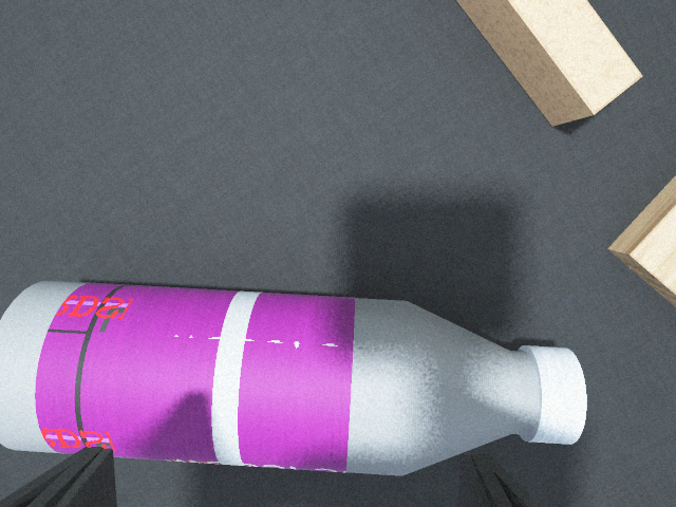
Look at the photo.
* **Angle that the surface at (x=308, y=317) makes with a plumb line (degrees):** 27
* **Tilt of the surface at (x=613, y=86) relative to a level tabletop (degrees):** 0
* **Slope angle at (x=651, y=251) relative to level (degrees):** 0
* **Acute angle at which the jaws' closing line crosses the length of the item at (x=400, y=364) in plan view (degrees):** 2
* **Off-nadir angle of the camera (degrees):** 8
